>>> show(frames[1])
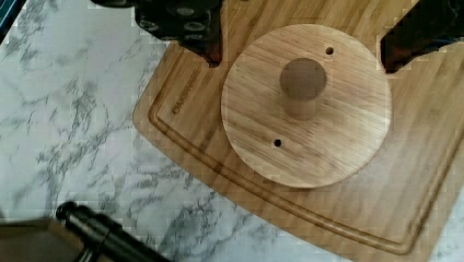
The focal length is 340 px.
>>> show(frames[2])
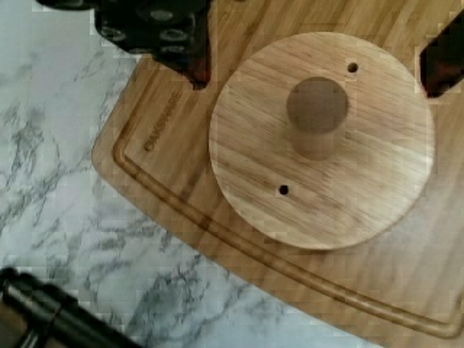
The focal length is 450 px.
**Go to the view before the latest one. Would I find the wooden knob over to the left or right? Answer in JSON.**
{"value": "right"}

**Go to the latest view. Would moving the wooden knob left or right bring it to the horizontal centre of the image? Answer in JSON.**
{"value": "left"}

